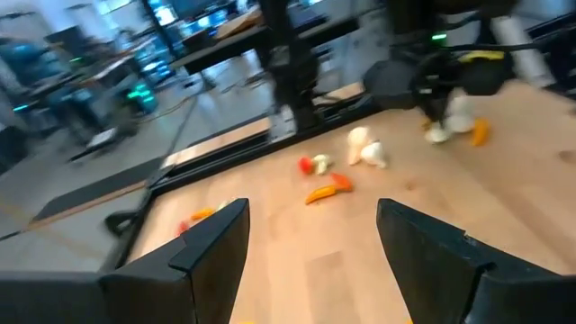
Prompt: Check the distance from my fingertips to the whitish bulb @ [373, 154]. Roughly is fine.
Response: approx 35cm

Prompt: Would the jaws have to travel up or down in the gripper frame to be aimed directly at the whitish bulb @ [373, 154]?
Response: down

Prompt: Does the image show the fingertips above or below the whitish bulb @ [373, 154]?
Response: below

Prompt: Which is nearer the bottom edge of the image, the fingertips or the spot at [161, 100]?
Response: the fingertips

